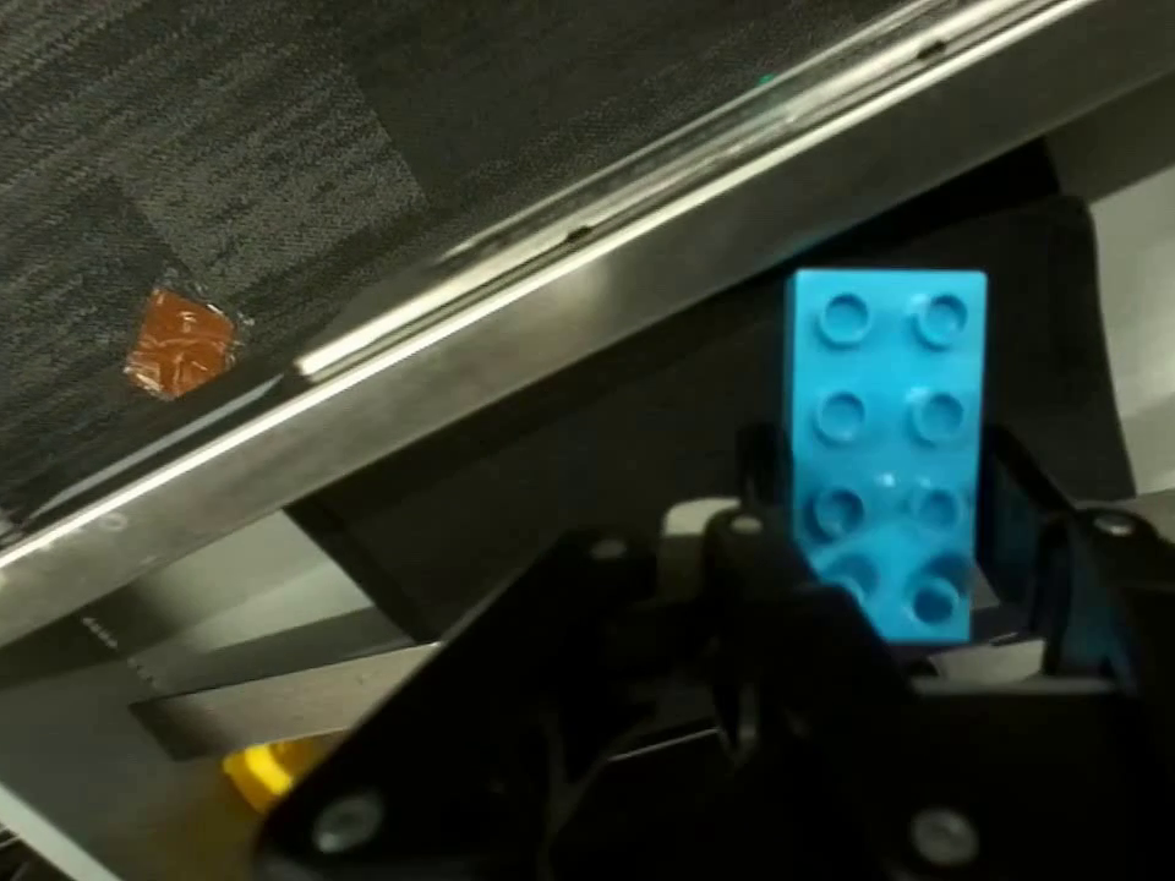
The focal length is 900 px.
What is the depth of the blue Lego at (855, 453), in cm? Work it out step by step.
Physical span ≈ 3.3 cm
Edge pixels: (789, 451), (979, 458)
Apparent span = sqrt((979 - 789)^2 + (458 - 451)^2) = 190 px
Distance from the camera = focal length * physical span / apparent span = 900 * 3.3 / 190 = 15.6 cm
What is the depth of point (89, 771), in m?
0.286
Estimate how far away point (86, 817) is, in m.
0.278
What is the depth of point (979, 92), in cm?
16.2
